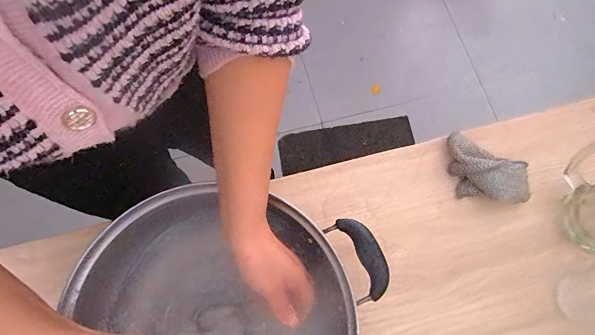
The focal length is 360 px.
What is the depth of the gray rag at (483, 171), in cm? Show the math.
Edges: (447, 166), (528, 166)
True size ≈ 9.6 cm
Size in the image = 528 − 447 = 81 px
Depth = focal length × true size / size in the image = 360 × 9.6 / 81 = 42.7 cm
